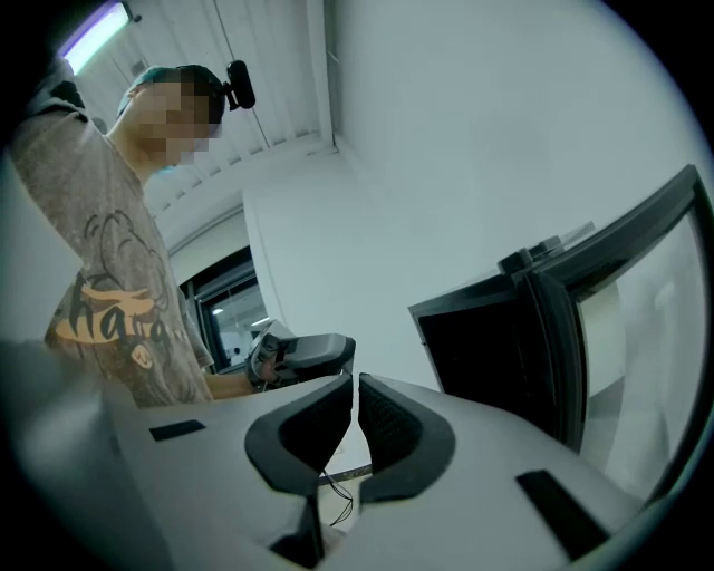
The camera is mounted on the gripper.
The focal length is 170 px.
<question>How much farther away does the point at (x=328, y=201) sit than the point at (x=438, y=254)? No need to be exact. Reply in plain English.</question>
<answer>Taking the point at (x=438, y=254) as the reference, the point at (x=328, y=201) is farther away by 358 millimeters.</answer>
<question>Let me know how far beyond the point at (x=253, y=364) the point at (x=249, y=320) sits along the viewing direction. No need to be exact. Reply in plain English.</question>
<answer>Compared with the point at (x=253, y=364), the point at (x=249, y=320) is farther from the lens by 1124 millimeters.</answer>
<question>Guess how far the point at (x=497, y=201) is from the lens. No need to be exact. Reply in plain English.</question>
<answer>In camera coordinates, the point at (x=497, y=201) has a depth of 444 millimeters.</answer>
<question>quick check: the point at (x=229, y=234) or the point at (x=271, y=251) closer to cam? Reply in plain English.</question>
<answer>Between the point at (x=229, y=234) and the point at (x=271, y=251), the one closer to the camera is the point at (x=271, y=251).</answer>
<question>Find the real distance, not the image one, between the point at (x=229, y=234) and the point at (x=328, y=201). No need to be exact. Reply in plain English.</question>
<answer>Between the point at (x=229, y=234) and the point at (x=328, y=201), the distance is 1034 millimeters.</answer>
